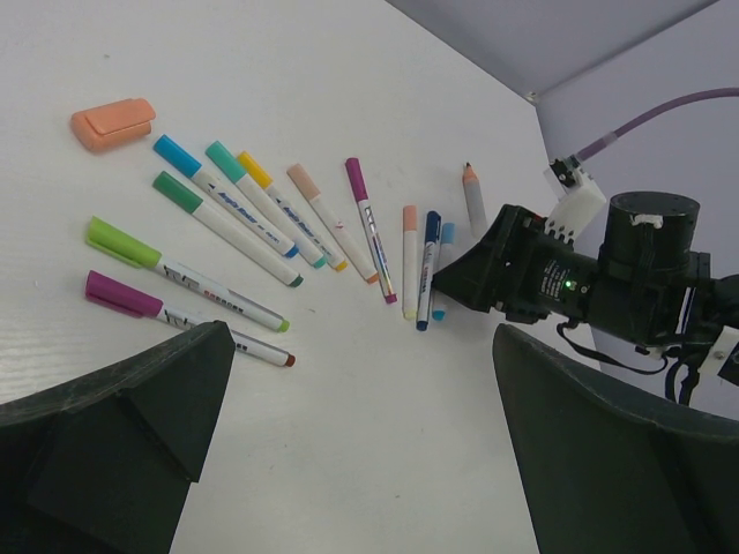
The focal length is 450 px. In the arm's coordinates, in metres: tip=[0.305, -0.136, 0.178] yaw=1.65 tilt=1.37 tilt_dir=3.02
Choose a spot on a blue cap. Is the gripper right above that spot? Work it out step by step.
Blue cap: pixel (168, 149)
Spot straight below the gripper: (163, 388)
Error right in the picture: about -0.030 m
Error up in the picture: about 0.151 m
Picture right, in the arm's axes = (cos(yaw), sin(yaw)) = (cos(1.65), sin(1.65)) = (-0.079, 0.997)
Picture up, in the arm's axes = (-sin(yaw), cos(yaw)) = (-0.997, -0.079)
Move = error right * picture right + error up * picture up = -0.030 * (-0.079, 0.997) + 0.151 * (-0.997, -0.079) = (-0.148, -0.042) m
New position = tip + move = (0.305, -0.136) + (-0.148, -0.042) = (0.157, -0.178) m
Length of the move = sqrt((-0.148)^2 + (-0.042)^2) = 0.154 m
Lined up (within 0.02 m)? 0.154 >= 0.02, so no
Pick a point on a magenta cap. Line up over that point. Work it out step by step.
Magenta cap: pixel (104, 291)
Spot straight below the gripper: (163, 388)
Error right in the picture: about -0.045 m
Error up in the picture: about 0.046 m
Picture right, in the arm's axes = (cos(yaw), sin(yaw)) = (cos(1.65), sin(1.65)) = (-0.079, 0.997)
Picture up, in the arm's axes = (-sin(yaw), cos(yaw)) = (-0.997, -0.079)
Move = error right * picture right + error up * picture up = -0.045 * (-0.079, 0.997) + 0.046 * (-0.997, -0.079) = (-0.042, -0.048) m
New position = tip + move = (0.305, -0.136) + (-0.042, -0.048) = (0.263, -0.184) m
Length of the move = sqrt((-0.042)^2 + (-0.048)^2) = 0.064 m
Lined up already (within 0.02 m)? 0.064 >= 0.02, so no
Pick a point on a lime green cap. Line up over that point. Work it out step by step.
Lime green cap: pixel (104, 237)
Spot straight below the gripper: (163, 388)
Error right in the picture: about -0.052 m
Error up in the picture: about 0.076 m
Picture right, in the arm's axes = (cos(yaw), sin(yaw)) = (cos(1.65), sin(1.65)) = (-0.079, 0.997)
Picture up, in the arm's axes = (-sin(yaw), cos(yaw)) = (-0.997, -0.079)
Move = error right * picture right + error up * picture up = -0.052 * (-0.079, 0.997) + 0.076 * (-0.997, -0.079) = (-0.072, -0.058) m
New position = tip + move = (0.305, -0.136) + (-0.072, -0.058) = (0.233, -0.194) m
Length of the move = sqrt((-0.072)^2 + (-0.058)^2) = 0.092 m
Lined up already (within 0.02 m)? 0.092 >= 0.02, so no
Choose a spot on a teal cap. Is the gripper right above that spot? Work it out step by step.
Teal cap: pixel (219, 155)
Spot straight below the gripper: (163, 388)
Error right in the picture: about 0.005 m
Error up in the picture: about 0.165 m
Picture right, in the arm's axes = (cos(yaw), sin(yaw)) = (cos(1.65), sin(1.65)) = (-0.079, 0.997)
Picture up, in the arm's axes = (-sin(yaw), cos(yaw)) = (-0.997, -0.079)
Move = error right * picture right + error up * picture up = 0.005 * (-0.079, 0.997) + 0.165 * (-0.997, -0.079) = (-0.165, -0.008) m
New position = tip + move = (0.305, -0.136) + (-0.165, -0.008) = (0.140, -0.144) m
Length of the move = sqrt((-0.165)^2 + (-0.008)^2) = 0.165 m
Lined up (within 0.02 m)? 0.165 >= 0.02, so no
